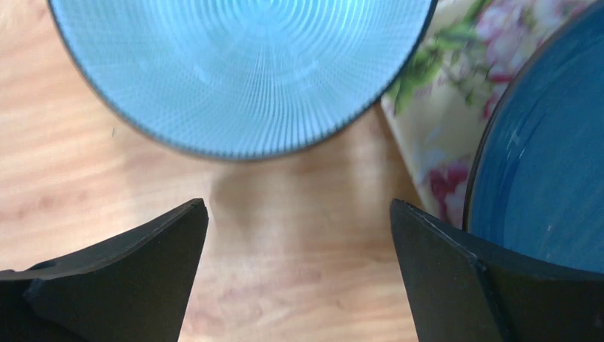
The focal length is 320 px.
Query: farther from camera: the spot at pixel (398,122) or the spot at pixel (510,303)? Reply in plain English.
Result: Seen from the camera, of the spot at pixel (398,122) and the spot at pixel (510,303) the further one is the spot at pixel (398,122).
Query: Quick check: how far is the spot at pixel (116,116) from the spot at pixel (398,122)? A rough figure will do. Reply in plain English.
Result: The Euclidean distance from the spot at pixel (116,116) to the spot at pixel (398,122) measures 0.14m.
Query: Determine whether the spot at pixel (203,135) is located at a distance greater than 0.06m from the camera.
Result: Yes
Query: Checking: how far is the spot at pixel (116,116) from my camera right now? A rough figure will do. Reply in plain English.
Result: From the lens, the spot at pixel (116,116) is about 0.16m away.
Query: Say the depth of the spot at pixel (142,284). A rough figure will do. Reply in plain English.
Result: The spot at pixel (142,284) is at a depth of 0.09m.
Query: I'm trying to figure out if the spot at pixel (326,18) or the spot at pixel (234,142) is closer to the camera. Which? Reply in plain English.
Result: When the spot at pixel (326,18) and the spot at pixel (234,142) are compared by distance to the camera, the closer is the spot at pixel (234,142).
Query: Say how far the spot at pixel (326,18) is from the spot at pixel (203,135). A rough figure will do. Reply in plain English.
Result: The 3D distance between the spot at pixel (326,18) and the spot at pixel (203,135) comes to 0.07m.
